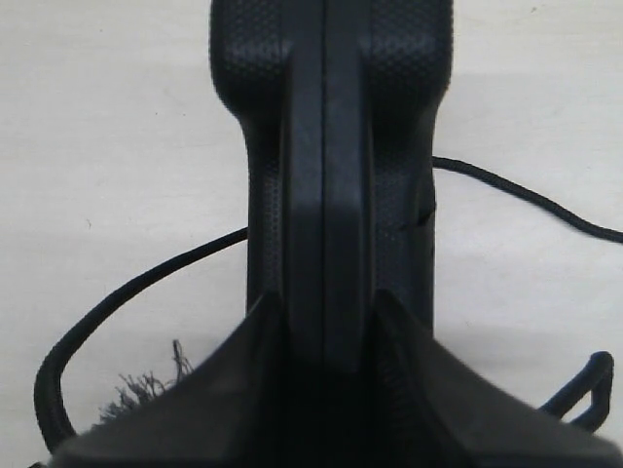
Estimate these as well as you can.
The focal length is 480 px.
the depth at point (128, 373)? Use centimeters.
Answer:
The camera is 32.7cm from point (128, 373).
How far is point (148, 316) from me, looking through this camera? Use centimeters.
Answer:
32.9cm from the camera.
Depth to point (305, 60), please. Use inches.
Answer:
4.3in, roughly.
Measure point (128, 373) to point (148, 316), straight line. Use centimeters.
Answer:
They're about 4.0cm apart.
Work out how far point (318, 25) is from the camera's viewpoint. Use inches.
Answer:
Roughly 4.3in.
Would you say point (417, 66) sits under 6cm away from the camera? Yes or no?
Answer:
No
